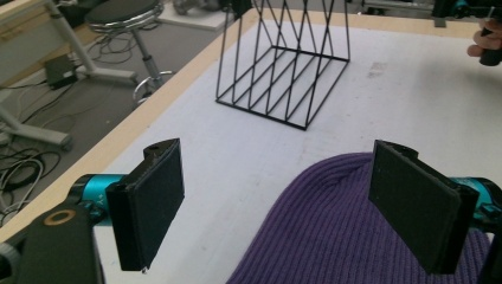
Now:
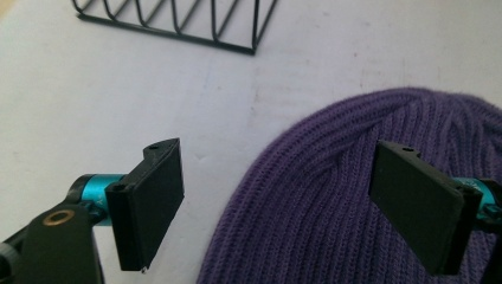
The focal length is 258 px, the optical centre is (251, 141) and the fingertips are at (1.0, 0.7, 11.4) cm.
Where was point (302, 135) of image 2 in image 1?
[322, 165]
